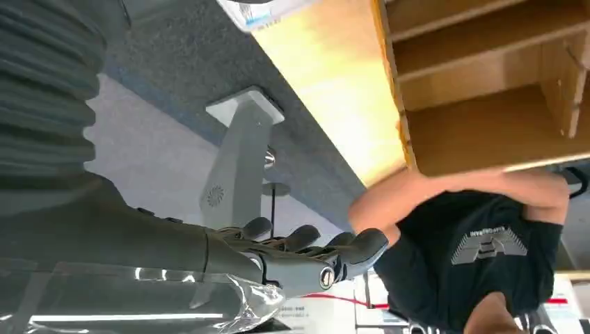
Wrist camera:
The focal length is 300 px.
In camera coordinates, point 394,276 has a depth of 70 cm.
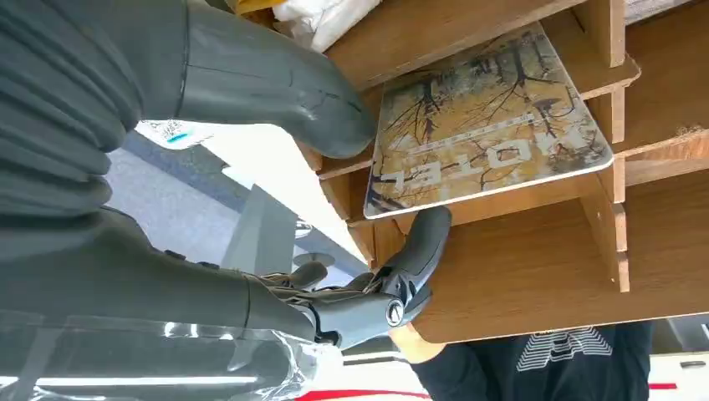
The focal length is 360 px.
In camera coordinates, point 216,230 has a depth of 202 cm.
